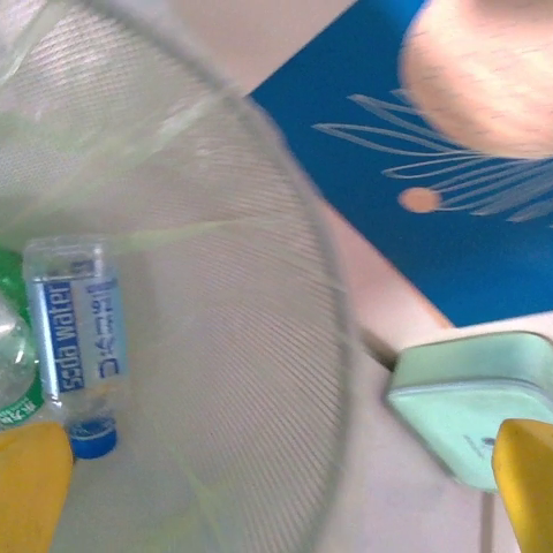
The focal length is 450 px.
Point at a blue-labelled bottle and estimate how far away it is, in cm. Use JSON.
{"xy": [72, 277], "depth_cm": 29.0}
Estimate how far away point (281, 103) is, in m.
0.410
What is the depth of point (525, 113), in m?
0.352
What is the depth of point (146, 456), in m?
0.301
